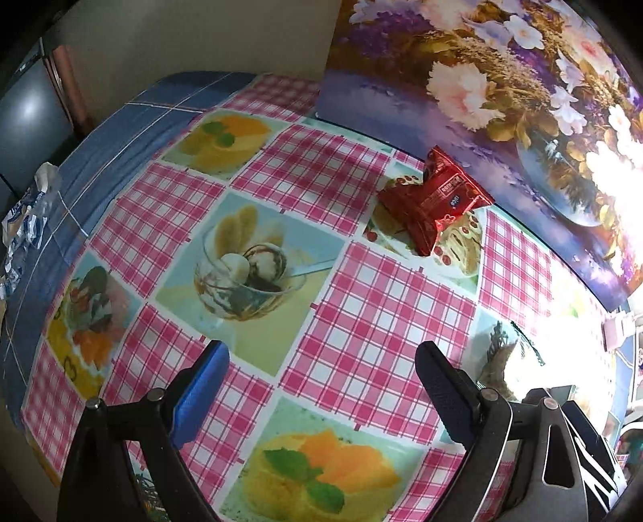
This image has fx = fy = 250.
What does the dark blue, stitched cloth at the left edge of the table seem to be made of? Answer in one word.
Denim
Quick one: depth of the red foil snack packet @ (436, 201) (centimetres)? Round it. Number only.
17
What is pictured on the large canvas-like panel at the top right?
Flowers and leaves
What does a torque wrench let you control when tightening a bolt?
The tightening torque
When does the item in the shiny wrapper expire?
I can't tell its expiry date from the photo.
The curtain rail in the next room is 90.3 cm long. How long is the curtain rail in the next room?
The curtain rail in the next room is 90.3 cm long.
